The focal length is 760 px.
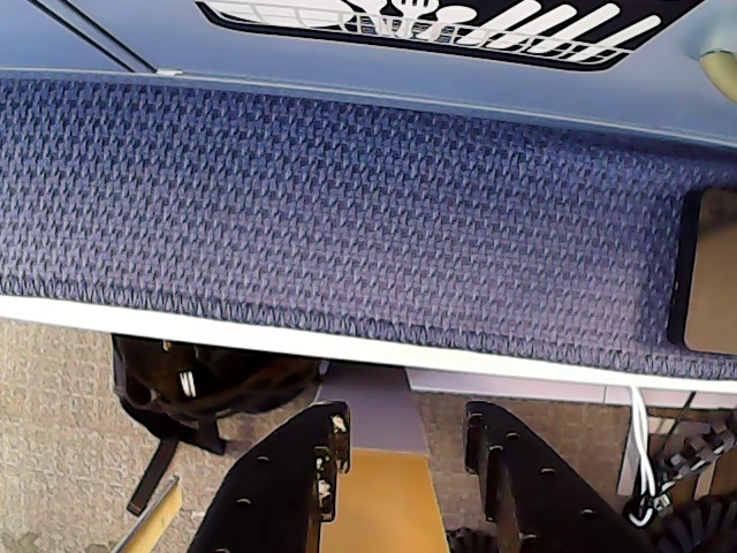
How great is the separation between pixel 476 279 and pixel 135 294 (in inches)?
4.74

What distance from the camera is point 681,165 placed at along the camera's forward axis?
261 millimetres

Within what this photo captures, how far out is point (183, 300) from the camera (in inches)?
10.41

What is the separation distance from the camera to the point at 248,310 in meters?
0.27

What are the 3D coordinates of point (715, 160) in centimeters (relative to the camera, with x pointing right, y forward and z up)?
(11.5, 26.2, 4.0)

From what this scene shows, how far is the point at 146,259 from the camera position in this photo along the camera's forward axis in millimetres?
262

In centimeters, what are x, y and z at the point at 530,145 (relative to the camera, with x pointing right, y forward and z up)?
(4.7, 26.1, 4.4)

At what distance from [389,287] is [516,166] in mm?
61

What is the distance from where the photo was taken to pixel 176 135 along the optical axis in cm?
25.7

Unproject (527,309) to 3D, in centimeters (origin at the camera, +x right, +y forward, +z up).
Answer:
(4.7, 26.6, -1.2)

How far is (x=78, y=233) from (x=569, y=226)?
0.566 feet

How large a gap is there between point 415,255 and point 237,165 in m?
0.07

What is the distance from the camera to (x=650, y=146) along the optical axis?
0.26 meters

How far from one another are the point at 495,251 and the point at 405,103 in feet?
0.20

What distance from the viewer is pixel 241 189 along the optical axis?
0.850 feet

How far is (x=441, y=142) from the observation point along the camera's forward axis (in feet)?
0.85

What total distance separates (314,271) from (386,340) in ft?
0.12

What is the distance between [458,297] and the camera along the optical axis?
0.27 metres
